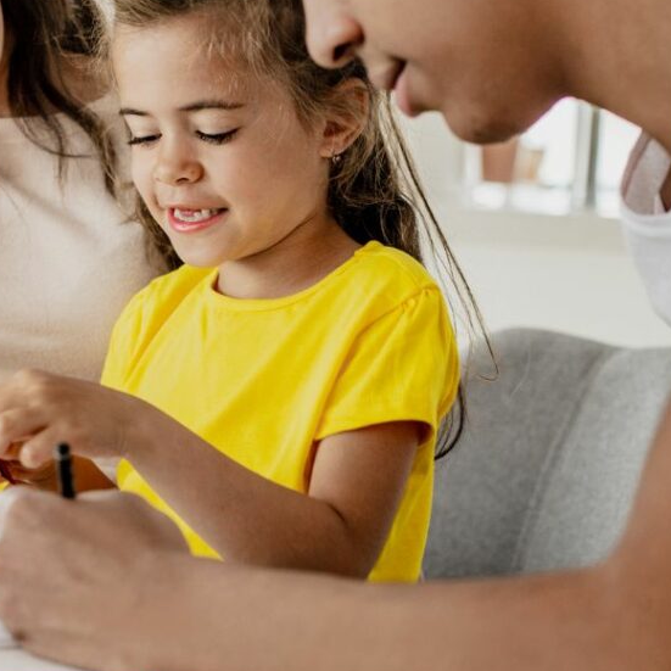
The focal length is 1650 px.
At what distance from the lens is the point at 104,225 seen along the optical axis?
181cm

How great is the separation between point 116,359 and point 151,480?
47 cm

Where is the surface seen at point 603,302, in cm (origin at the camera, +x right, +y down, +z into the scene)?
(62, -8, 382)

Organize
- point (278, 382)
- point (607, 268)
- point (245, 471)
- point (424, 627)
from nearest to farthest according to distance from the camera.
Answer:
point (424, 627), point (245, 471), point (278, 382), point (607, 268)

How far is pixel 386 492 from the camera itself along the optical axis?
1232 mm

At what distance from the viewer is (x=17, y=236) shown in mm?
1819

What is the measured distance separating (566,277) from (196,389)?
2.49 meters

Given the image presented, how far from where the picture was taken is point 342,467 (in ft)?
4.04

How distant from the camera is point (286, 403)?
4.37ft

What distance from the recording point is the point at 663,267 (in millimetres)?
966

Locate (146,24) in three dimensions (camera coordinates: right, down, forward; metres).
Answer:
(-0.16, -0.26, 1.36)

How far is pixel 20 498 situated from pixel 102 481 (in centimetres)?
57

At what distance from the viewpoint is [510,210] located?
12.2 feet

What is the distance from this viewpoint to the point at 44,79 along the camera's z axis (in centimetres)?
185

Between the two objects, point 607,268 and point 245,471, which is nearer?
point 245,471

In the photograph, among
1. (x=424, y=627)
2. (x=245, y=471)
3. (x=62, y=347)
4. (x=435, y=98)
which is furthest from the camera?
(x=62, y=347)

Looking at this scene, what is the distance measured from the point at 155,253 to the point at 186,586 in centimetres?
100

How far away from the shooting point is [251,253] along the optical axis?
4.68 ft

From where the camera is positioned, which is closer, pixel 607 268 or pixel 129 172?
pixel 129 172

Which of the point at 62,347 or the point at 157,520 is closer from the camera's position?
the point at 157,520

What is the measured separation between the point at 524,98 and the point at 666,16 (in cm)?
10

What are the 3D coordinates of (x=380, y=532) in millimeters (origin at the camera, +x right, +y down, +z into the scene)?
(33, 145, 1215)

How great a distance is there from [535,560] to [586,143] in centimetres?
217
